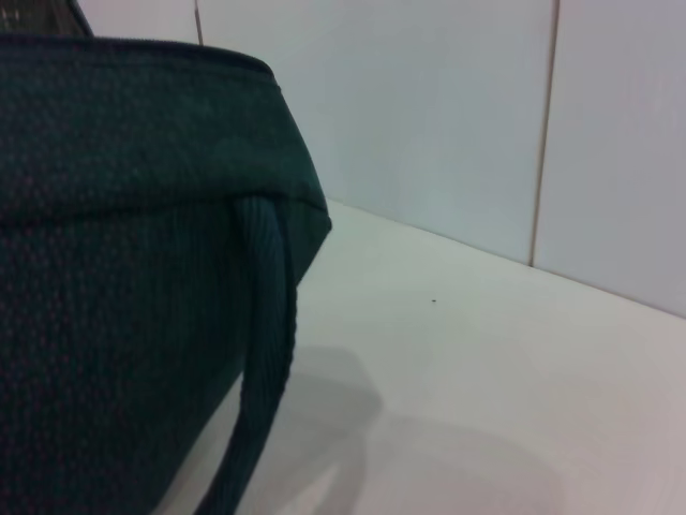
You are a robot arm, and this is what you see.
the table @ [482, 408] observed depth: 29 centimetres
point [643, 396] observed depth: 30 centimetres
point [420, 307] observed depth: 37 centimetres
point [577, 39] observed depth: 34 centimetres
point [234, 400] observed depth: 29 centimetres
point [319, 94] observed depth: 50 centimetres
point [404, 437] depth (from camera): 27 centimetres
